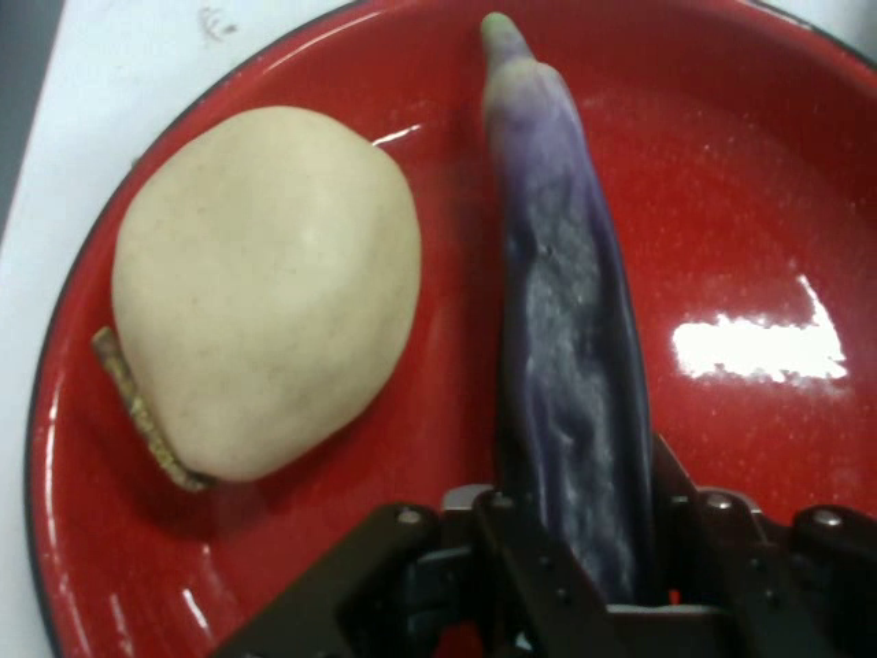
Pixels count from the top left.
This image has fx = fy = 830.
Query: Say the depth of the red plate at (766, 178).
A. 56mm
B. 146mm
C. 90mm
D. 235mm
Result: D
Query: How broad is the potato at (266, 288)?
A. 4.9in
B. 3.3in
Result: B
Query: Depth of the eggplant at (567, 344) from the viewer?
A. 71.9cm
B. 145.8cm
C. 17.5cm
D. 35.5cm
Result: C
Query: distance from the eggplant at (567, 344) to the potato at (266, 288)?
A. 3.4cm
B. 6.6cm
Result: B
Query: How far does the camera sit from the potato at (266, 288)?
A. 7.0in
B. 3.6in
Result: A
